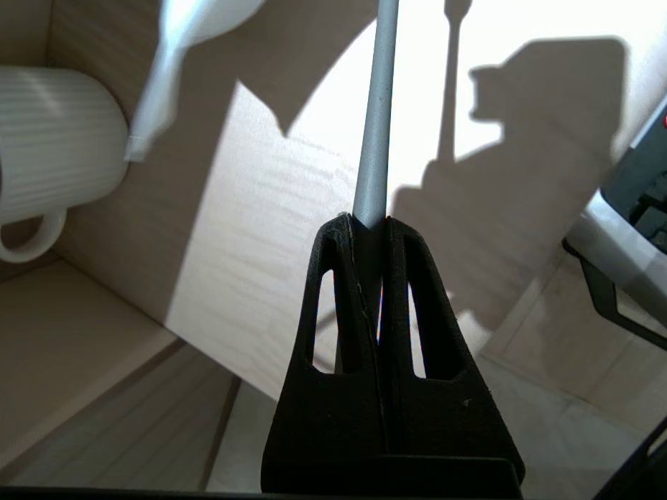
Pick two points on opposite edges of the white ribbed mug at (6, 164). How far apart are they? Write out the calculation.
Physical size ≈ 11.9 cm
Edges: (1, 258), (12, 66)
Size in the image = √((12 - 1)² + (258 - 66)²) = 192 px
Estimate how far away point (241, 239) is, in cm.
31.0
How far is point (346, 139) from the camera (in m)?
0.267
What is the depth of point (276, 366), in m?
0.332
